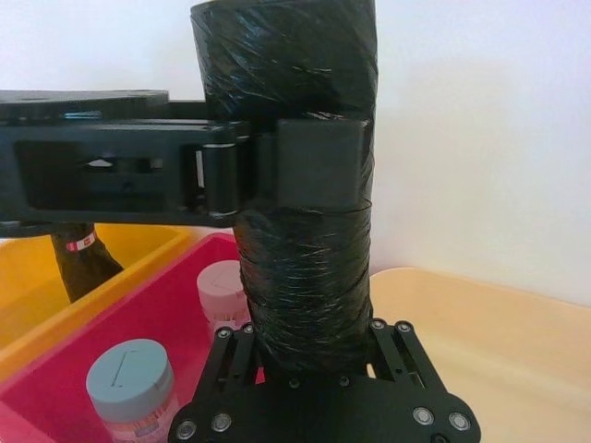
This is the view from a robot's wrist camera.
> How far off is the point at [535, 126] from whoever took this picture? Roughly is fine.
25cm
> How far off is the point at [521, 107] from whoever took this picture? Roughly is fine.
24cm
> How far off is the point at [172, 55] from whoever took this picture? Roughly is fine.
35cm
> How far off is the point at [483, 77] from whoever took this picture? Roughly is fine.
25cm
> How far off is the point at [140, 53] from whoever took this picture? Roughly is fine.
36cm
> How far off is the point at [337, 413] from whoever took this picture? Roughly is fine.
10cm
